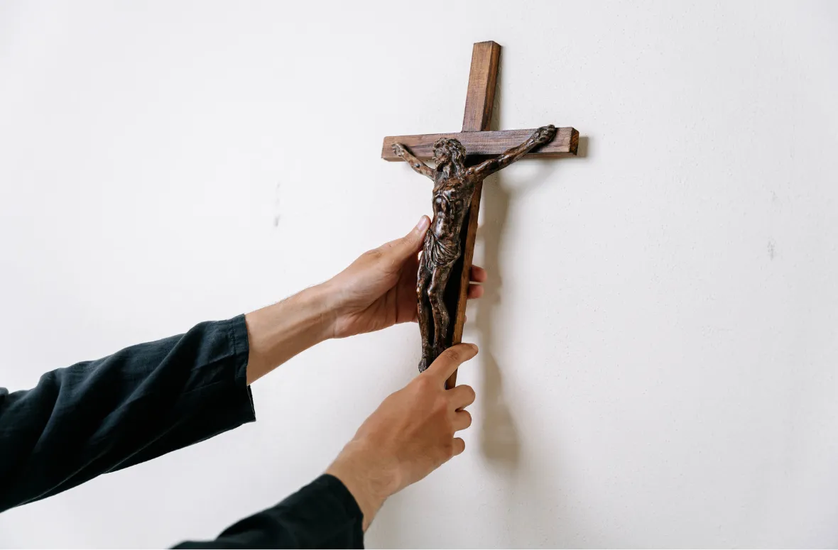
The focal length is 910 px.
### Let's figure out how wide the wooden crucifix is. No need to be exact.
~0.19 m

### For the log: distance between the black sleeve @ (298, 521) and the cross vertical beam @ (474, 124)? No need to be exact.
~0.43 m

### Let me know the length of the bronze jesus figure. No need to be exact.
~0.22 m

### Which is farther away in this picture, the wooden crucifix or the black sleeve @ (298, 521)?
the wooden crucifix

